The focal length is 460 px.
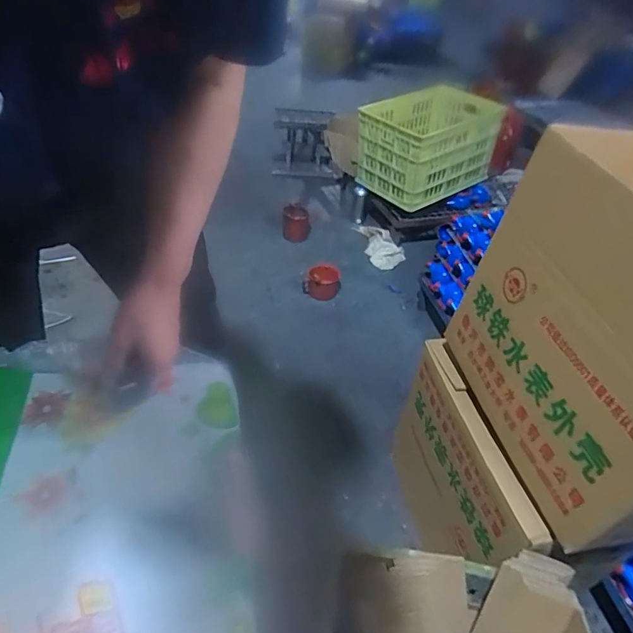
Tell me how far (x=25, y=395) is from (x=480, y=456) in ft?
2.10

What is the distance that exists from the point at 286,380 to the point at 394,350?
13.52 inches

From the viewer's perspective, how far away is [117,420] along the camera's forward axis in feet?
1.76

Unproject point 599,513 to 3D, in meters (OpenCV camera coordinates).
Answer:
(0.335, 0.234, 0.540)

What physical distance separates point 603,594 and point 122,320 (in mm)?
1033

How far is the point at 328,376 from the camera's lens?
1380 millimetres

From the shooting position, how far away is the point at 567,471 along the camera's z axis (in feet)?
1.91

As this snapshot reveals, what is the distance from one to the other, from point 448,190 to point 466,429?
3.988 feet

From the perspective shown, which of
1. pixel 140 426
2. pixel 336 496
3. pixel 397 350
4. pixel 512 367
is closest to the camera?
pixel 140 426

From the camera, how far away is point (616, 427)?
1.655ft

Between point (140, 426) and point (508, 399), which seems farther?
point (508, 399)

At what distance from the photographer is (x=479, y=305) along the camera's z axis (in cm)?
74.6

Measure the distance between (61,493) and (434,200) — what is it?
1565 millimetres

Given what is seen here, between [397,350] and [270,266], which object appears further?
[270,266]

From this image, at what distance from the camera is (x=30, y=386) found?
55.7cm

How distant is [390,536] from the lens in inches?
39.36

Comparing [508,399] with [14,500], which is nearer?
[14,500]

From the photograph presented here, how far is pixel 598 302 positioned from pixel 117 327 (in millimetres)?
506

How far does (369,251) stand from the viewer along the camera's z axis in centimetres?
182.8

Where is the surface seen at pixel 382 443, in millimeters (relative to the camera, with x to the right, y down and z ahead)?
(174, 334, 1210)

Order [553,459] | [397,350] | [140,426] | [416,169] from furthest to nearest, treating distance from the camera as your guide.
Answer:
[416,169] > [397,350] > [553,459] > [140,426]

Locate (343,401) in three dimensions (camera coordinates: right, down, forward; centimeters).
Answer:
(7.9, 24.2, 131.4)

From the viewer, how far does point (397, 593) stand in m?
0.66
